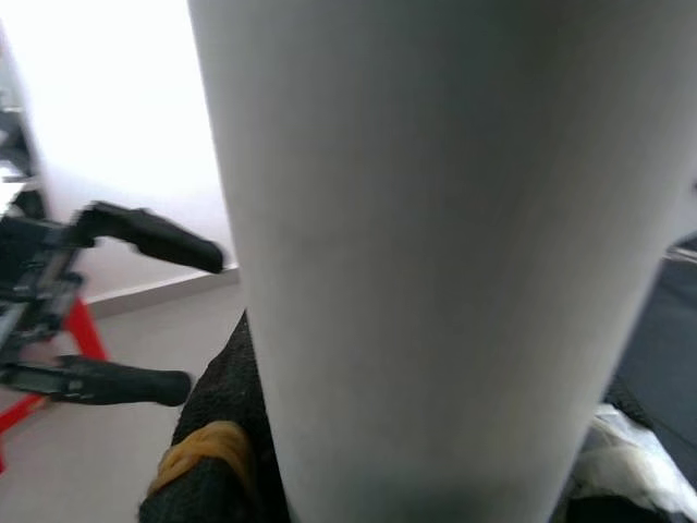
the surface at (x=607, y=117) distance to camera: 0.044 metres
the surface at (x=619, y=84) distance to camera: 0.043 metres
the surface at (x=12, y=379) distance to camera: 0.176 metres
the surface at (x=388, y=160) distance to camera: 0.046 metres
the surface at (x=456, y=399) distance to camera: 0.054 metres
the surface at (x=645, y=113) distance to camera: 0.044 metres
